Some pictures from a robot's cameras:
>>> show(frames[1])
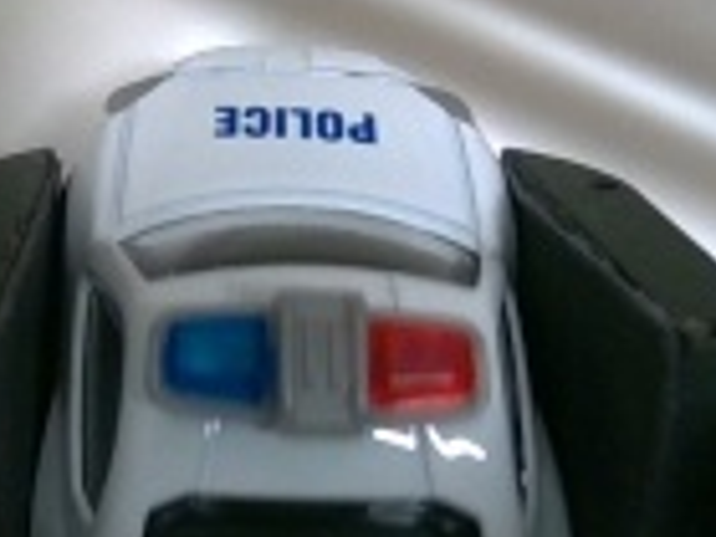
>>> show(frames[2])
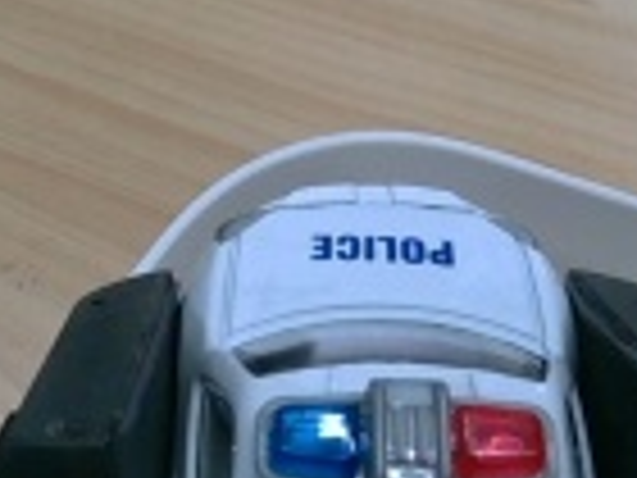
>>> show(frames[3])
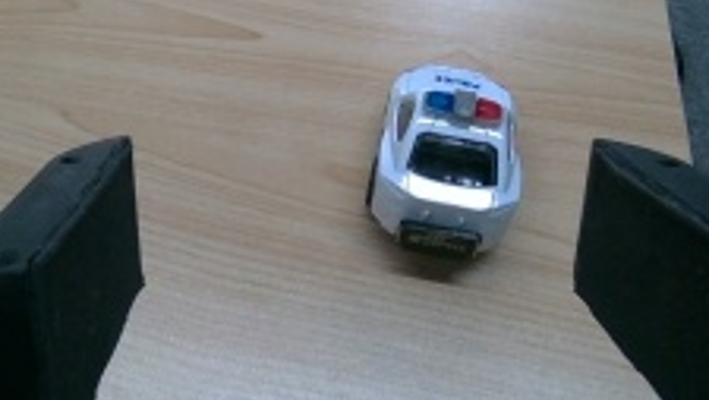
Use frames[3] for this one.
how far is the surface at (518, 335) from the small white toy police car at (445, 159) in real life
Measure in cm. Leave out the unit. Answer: 5.2
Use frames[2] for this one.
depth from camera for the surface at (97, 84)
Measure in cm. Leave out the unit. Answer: 36.5
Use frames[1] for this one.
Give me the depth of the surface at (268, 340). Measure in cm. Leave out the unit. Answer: 7.8
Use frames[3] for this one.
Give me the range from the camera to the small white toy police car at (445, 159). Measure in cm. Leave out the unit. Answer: 19.0
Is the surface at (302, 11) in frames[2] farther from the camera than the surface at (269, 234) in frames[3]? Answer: Yes.
